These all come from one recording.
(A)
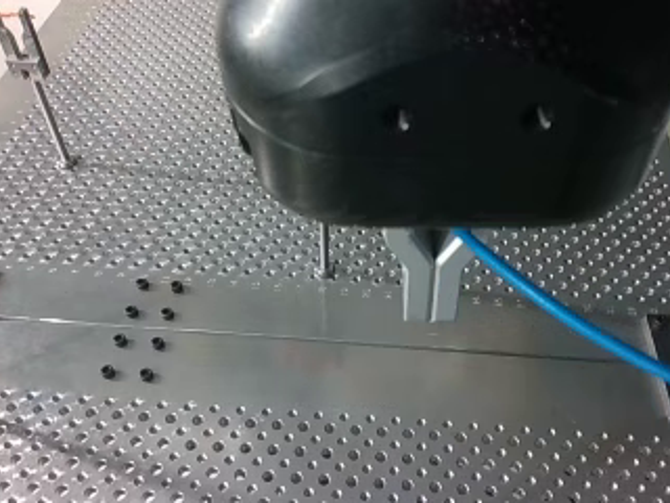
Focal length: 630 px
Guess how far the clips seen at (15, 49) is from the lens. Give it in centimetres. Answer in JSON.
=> {"estimate_cm": 59.3}
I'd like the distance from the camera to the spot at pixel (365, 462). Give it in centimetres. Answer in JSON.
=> {"estimate_cm": 46.4}
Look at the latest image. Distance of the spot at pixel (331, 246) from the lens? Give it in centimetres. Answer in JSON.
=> {"estimate_cm": 61.2}
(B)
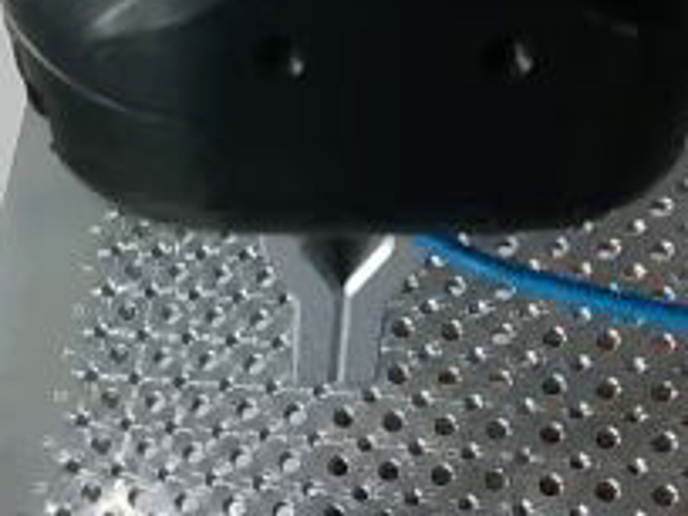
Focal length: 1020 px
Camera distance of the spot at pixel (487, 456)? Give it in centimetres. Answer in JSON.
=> {"estimate_cm": 40.0}
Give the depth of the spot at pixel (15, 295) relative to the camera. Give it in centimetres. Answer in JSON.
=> {"estimate_cm": 45.4}
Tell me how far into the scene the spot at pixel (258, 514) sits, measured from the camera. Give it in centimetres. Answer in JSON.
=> {"estimate_cm": 39.9}
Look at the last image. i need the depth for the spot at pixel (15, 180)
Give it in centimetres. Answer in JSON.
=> {"estimate_cm": 48.0}
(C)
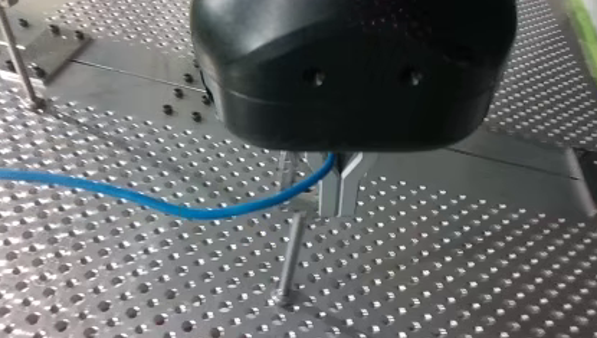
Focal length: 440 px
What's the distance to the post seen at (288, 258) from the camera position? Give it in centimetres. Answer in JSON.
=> {"estimate_cm": 29.2}
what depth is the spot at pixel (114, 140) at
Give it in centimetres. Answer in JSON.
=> {"estimate_cm": 42.1}
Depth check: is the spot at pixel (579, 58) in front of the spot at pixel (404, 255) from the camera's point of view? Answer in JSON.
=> {"estimate": false}
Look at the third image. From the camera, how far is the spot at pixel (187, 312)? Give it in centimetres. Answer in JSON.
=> {"estimate_cm": 31.1}
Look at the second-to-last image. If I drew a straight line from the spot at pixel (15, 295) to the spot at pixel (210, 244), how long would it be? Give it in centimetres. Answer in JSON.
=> {"estimate_cm": 9.2}
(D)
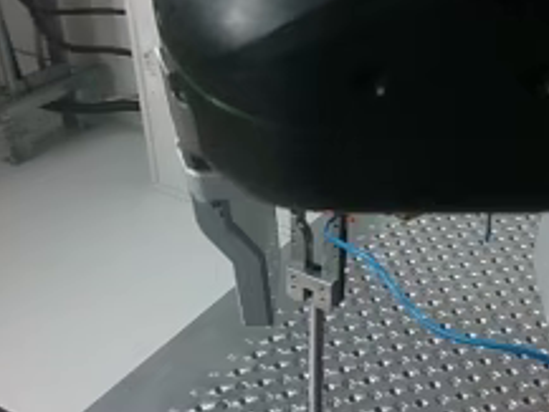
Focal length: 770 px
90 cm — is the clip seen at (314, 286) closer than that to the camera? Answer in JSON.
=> {"estimate": true}
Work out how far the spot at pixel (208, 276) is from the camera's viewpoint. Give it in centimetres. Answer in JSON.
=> {"estimate_cm": 177.0}
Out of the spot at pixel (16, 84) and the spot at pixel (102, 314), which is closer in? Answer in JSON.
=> {"estimate": "spot at pixel (102, 314)"}
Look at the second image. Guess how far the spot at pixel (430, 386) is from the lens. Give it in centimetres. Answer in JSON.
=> {"estimate_cm": 41.4}
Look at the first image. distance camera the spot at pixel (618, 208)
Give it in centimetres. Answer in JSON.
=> {"estimate_cm": 64.9}
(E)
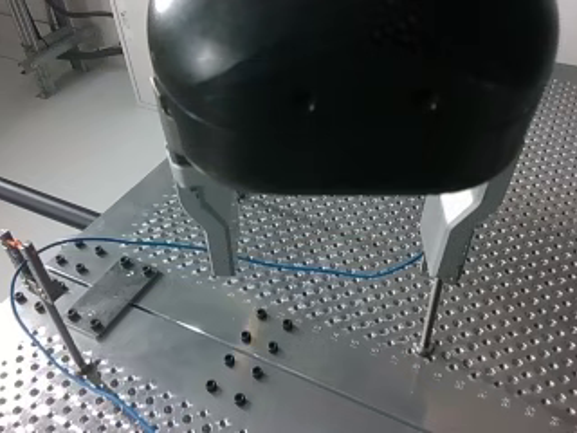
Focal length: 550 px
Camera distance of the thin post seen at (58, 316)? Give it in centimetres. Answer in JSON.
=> {"estimate_cm": 46.1}
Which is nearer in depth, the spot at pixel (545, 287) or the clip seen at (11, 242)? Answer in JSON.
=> {"estimate": "clip seen at (11, 242)"}
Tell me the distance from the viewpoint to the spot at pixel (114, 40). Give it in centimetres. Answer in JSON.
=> {"estimate_cm": 238.9}
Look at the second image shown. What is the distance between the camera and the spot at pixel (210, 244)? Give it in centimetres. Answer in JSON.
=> {"estimate_cm": 45.5}
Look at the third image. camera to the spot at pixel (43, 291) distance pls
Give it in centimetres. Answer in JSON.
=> {"estimate_cm": 30.9}
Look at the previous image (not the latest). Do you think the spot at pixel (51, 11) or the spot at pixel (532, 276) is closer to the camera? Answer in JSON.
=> {"estimate": "spot at pixel (532, 276)"}
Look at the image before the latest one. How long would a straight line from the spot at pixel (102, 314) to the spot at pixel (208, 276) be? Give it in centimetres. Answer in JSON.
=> {"estimate_cm": 24.7}
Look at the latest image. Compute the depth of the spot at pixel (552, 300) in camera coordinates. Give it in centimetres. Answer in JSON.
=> {"estimate_cm": 55.3}
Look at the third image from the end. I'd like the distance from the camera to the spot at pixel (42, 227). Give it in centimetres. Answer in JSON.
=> {"estimate_cm": 34.4}
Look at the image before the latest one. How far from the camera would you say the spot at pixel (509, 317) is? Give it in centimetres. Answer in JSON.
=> {"estimate_cm": 56.8}
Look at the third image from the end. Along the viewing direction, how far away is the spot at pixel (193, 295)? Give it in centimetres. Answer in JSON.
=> {"estimate_cm": 32.1}
